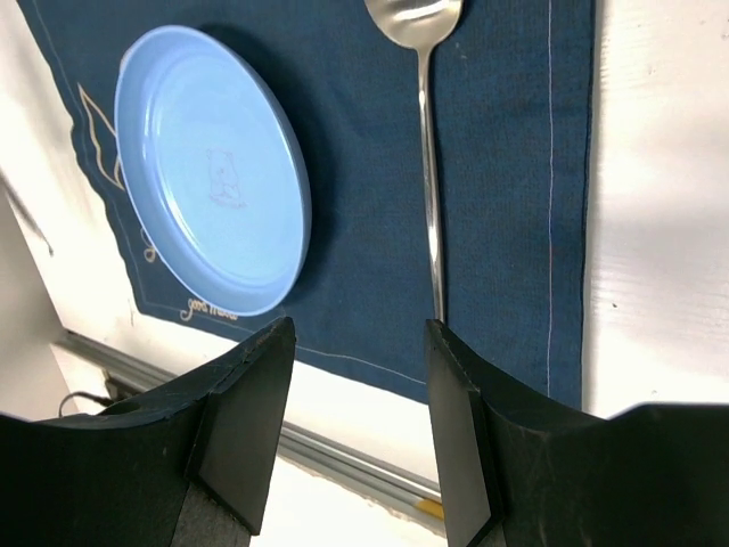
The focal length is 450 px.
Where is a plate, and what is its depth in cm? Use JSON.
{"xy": [213, 168], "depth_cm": 33.1}
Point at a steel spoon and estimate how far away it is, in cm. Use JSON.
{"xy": [416, 23], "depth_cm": 20.5}
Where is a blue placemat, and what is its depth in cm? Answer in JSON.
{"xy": [513, 71], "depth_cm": 19.2}
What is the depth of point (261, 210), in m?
0.317
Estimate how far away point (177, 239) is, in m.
0.377
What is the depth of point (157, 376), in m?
0.545
